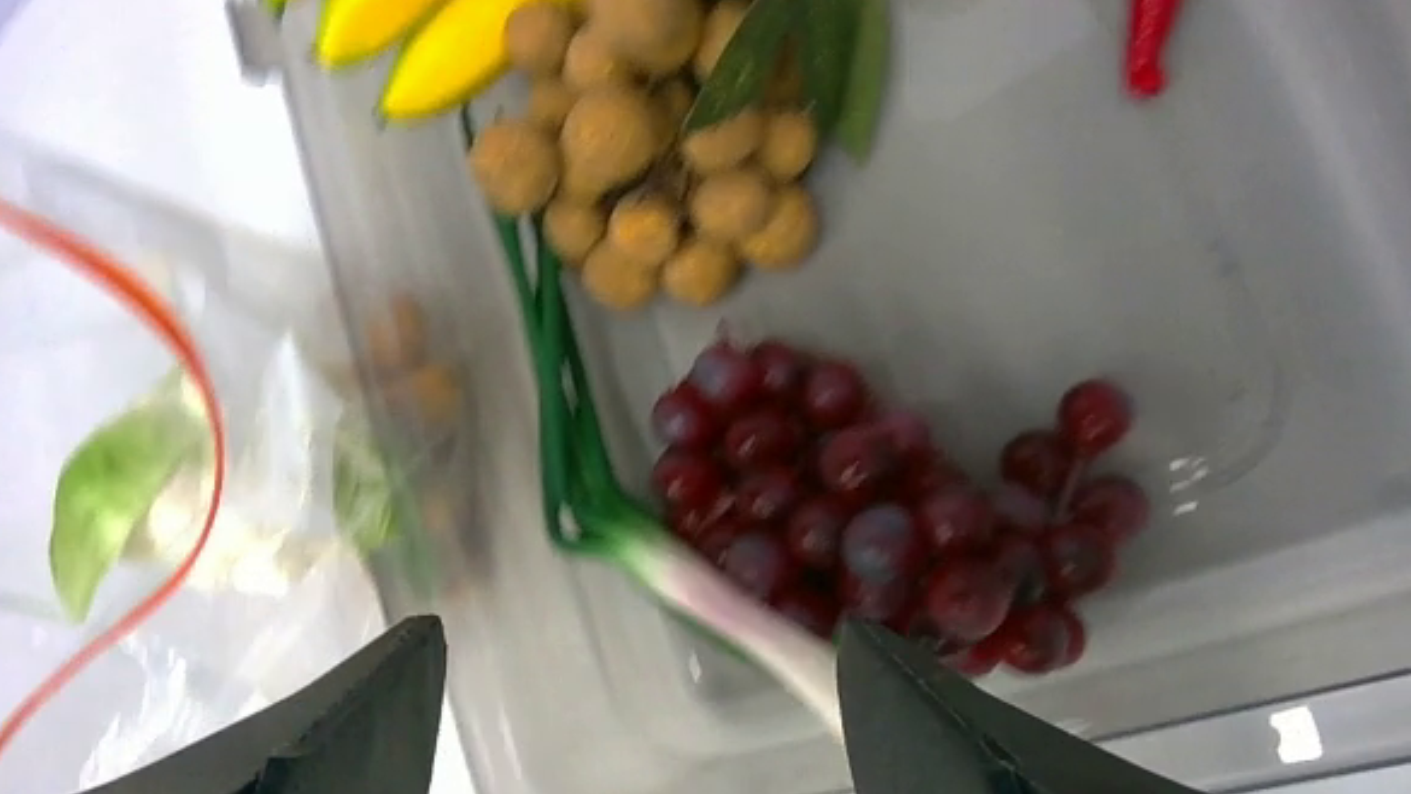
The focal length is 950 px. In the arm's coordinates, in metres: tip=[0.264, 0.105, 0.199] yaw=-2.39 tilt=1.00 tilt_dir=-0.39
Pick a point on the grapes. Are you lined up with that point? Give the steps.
Grapes: at (883, 510)
Where the gripper would land if lowered straight down: (882, 593)
Gap right in the picture ≈ 0.000 m
Gap up in the picture ≈ 0.022 m
Picture right, in the arm's axes = (cos(yaw), sin(yaw)) = (cos(-2.39), sin(-2.39)) = (-0.731, -0.683)
Picture up, in the arm's axes = (-sin(yaw), cos(yaw)) = (0.683, -0.731)
Move = gap right × picture right + gap up × picture up = 0.000 × (-0.731, -0.683) + 0.022 × (0.683, -0.731) = (0.015, -0.016) m
New position = tip + move = (0.264, 0.105) + (0.015, -0.016) = (0.279, 0.089) m
Distance to move = √(0.015² + (-0.016)²) = 0.022 m
Lined up (within 0.02 m)? 0.022 ≥ 0.02, so no
